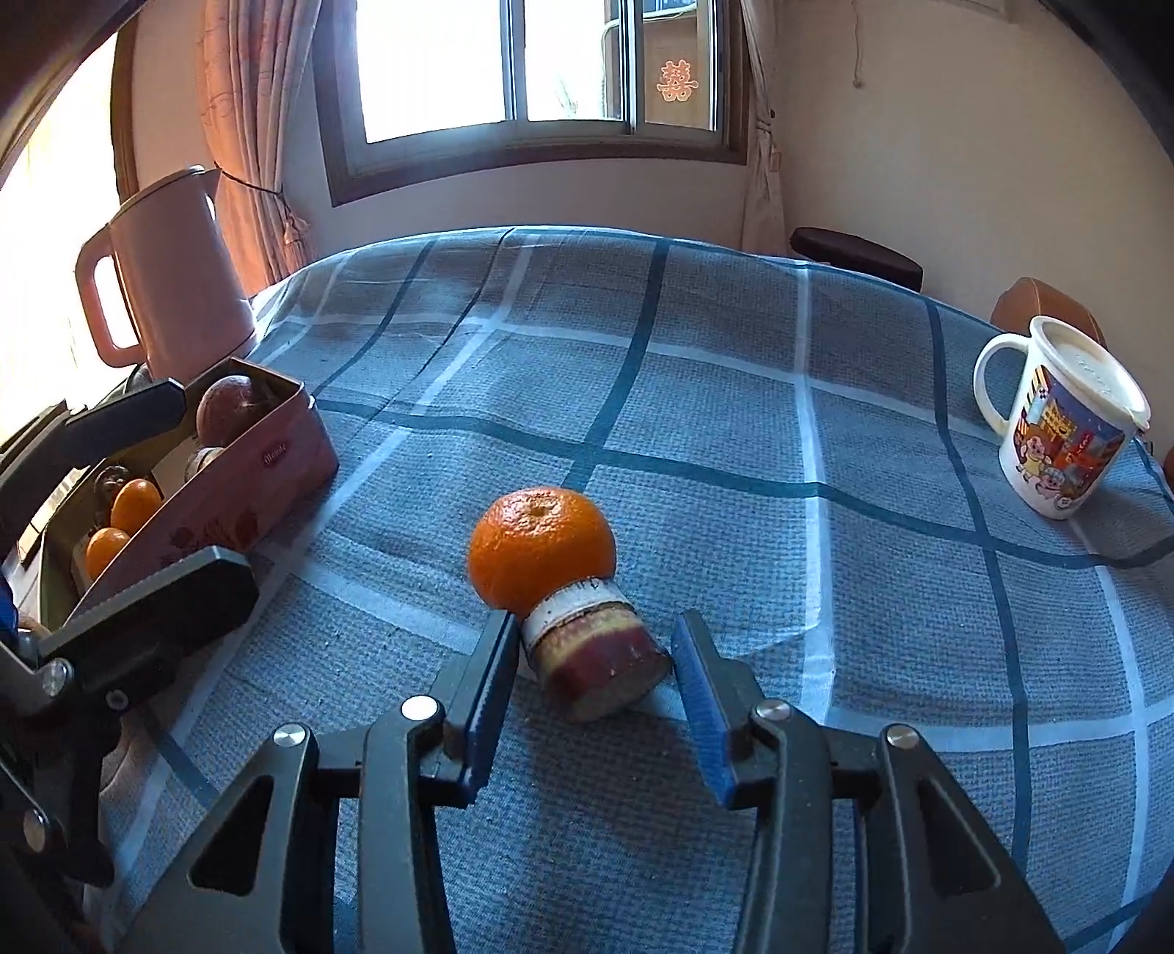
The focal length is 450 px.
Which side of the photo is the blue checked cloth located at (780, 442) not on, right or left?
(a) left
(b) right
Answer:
a
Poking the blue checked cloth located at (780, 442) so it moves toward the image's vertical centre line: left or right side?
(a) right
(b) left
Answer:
a
